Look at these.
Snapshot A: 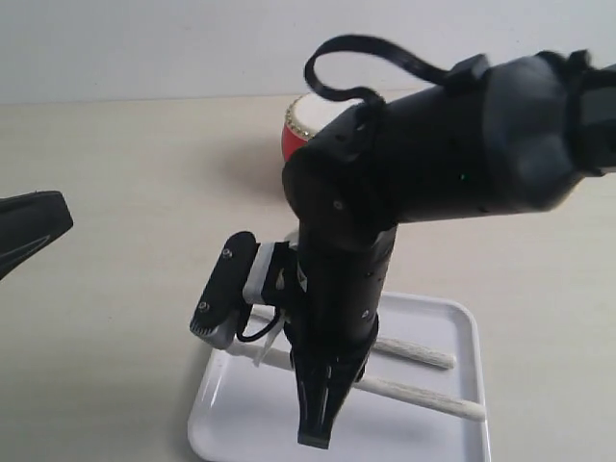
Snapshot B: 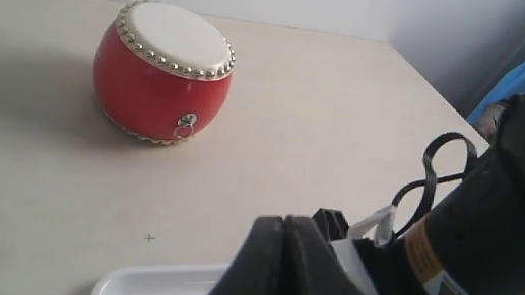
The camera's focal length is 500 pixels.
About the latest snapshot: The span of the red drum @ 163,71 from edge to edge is 134 mm.
